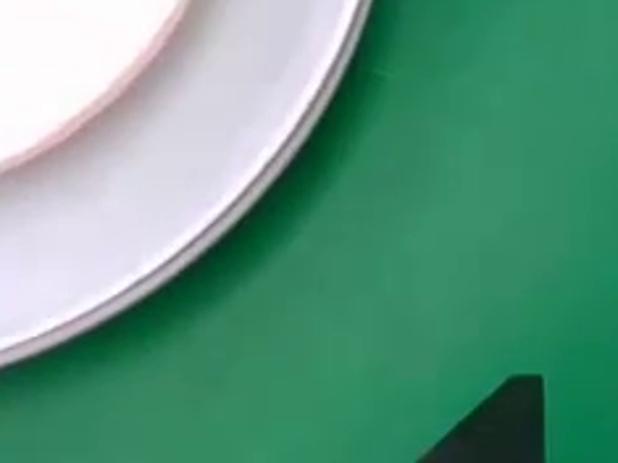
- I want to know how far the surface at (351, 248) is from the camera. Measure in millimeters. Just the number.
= 229
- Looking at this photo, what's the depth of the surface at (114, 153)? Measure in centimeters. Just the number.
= 23
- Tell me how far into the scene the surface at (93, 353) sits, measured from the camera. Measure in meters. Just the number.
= 0.23
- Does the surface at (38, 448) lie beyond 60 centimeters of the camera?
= no
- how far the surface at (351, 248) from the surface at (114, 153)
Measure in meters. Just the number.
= 0.06
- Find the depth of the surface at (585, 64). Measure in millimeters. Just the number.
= 229
